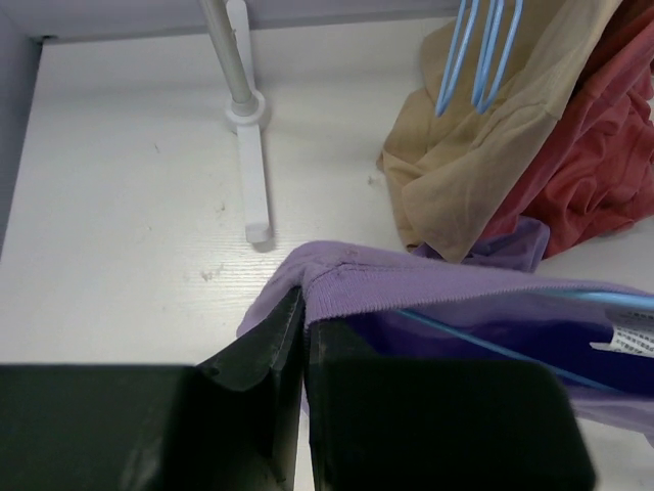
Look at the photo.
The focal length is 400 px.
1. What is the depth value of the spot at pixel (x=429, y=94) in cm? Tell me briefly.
About 52.6 centimeters.
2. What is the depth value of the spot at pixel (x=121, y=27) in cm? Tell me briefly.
About 60.7 centimeters.
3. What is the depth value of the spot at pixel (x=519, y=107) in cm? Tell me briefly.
About 25.9 centimeters.
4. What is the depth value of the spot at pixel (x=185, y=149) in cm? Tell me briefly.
About 54.0 centimeters.
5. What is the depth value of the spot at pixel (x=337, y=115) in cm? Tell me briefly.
About 54.5 centimeters.
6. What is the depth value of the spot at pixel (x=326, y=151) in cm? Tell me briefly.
About 52.9 centimeters.
